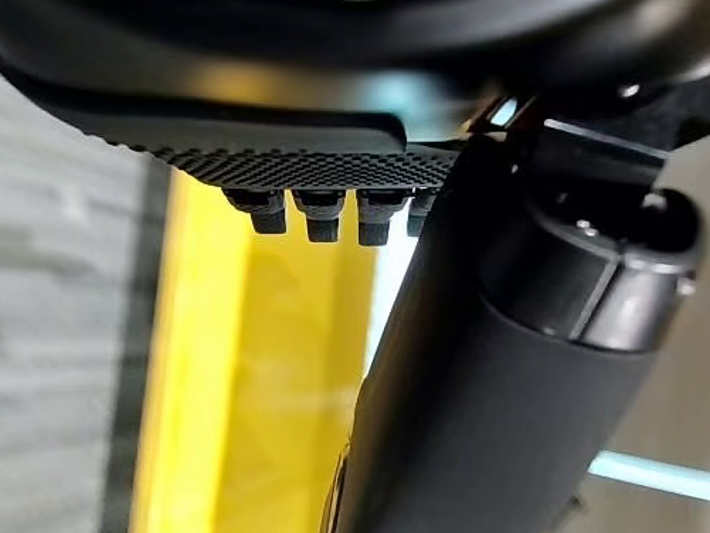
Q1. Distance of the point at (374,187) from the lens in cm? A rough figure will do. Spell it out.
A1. Eleven centimetres

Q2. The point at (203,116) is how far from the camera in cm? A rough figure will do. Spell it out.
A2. Six centimetres

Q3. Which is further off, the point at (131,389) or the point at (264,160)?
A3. The point at (131,389)

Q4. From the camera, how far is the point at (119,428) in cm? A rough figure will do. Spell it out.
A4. Seventy-one centimetres

